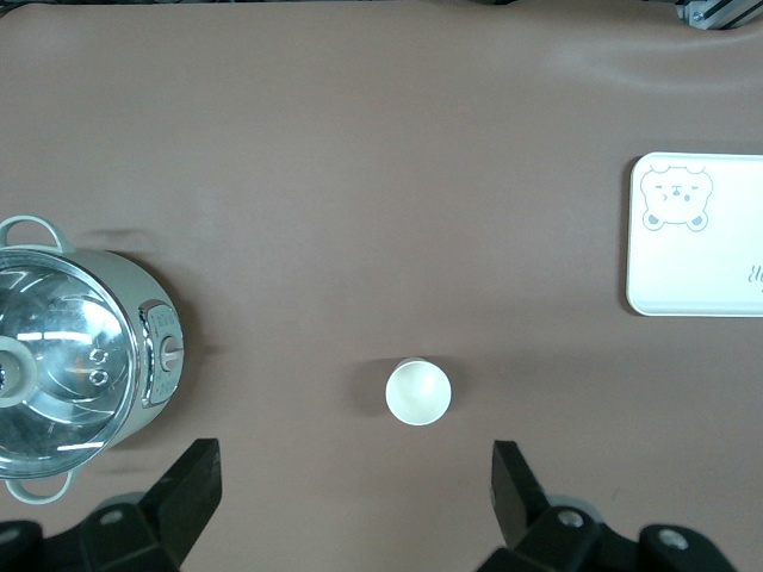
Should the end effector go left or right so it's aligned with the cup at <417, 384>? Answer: right
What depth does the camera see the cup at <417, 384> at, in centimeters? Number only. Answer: 56.6
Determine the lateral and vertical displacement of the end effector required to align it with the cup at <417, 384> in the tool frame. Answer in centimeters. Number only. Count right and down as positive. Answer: [4.9, 8.7]
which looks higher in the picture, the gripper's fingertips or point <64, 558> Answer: the gripper's fingertips
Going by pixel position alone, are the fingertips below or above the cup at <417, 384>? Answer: below
